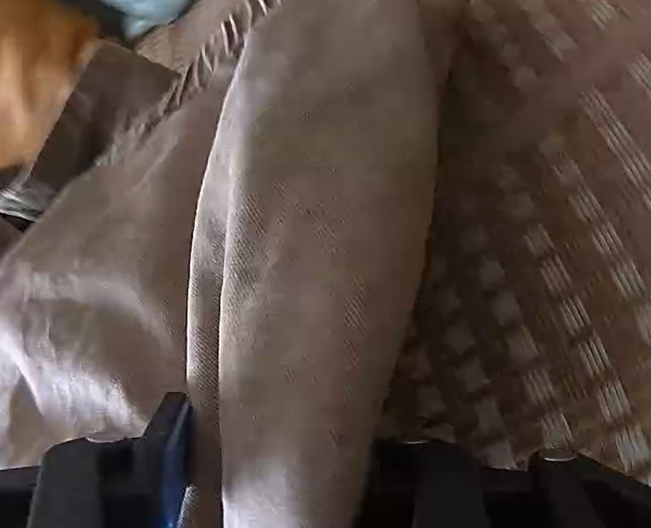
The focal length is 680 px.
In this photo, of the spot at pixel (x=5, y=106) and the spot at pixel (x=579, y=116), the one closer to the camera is the spot at pixel (x=579, y=116).
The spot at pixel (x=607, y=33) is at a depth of 184 mm.
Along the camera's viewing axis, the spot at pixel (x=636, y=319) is 154 mm out.
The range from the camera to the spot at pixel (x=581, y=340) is 163 mm.
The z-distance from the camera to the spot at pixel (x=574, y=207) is 177 mm.
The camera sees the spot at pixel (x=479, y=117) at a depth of 212 mm.
